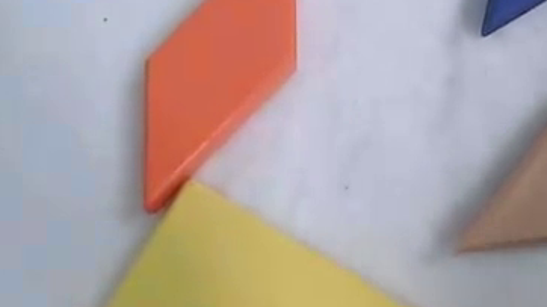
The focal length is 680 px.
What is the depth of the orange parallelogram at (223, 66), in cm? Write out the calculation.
Physical size ≈ 2.6 cm
Edges: (179, 24), (261, 104)
Size in pixels = √((261 - 179)² + (104 - 24)²) = 115 px
Depth = focal length × physical size / size in pixels = 680 × 2.6 / 115 = 15.4 cm
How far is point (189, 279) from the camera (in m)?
0.146
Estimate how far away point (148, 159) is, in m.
0.150
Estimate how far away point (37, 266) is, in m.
0.159
